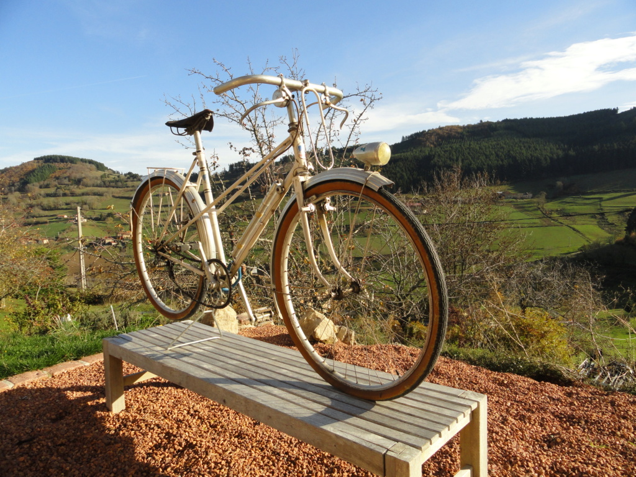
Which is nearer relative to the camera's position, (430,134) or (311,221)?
(311,221)

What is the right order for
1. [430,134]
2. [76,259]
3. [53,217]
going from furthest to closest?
[430,134] → [53,217] → [76,259]

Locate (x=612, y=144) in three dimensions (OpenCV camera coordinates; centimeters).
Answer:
(2279, -728, 3139)

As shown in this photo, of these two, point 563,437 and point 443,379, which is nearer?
point 563,437

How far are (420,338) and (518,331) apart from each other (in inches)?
61.1

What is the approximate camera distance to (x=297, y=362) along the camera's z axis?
2.28 metres

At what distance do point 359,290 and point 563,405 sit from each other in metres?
2.07

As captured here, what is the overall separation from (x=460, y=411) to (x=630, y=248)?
993 inches

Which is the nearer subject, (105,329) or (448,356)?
(448,356)

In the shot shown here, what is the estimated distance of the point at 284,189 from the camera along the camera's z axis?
6.82 feet

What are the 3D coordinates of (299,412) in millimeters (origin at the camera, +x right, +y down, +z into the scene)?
(-73, 693, 1620)

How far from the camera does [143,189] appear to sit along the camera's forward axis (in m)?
3.26

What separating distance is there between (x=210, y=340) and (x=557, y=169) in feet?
110

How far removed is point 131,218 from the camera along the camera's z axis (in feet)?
10.8

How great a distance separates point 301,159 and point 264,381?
1.10 meters

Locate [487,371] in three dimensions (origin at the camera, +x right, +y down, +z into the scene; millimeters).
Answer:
(1457, 1142, 3494)

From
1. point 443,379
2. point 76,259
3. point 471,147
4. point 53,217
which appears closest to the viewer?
point 443,379

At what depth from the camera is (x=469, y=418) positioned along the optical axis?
166cm

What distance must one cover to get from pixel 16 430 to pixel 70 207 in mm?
25650

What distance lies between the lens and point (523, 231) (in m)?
15.0

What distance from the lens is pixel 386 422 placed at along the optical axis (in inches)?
60.8

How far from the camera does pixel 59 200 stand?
2631cm

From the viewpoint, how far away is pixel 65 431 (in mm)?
2553
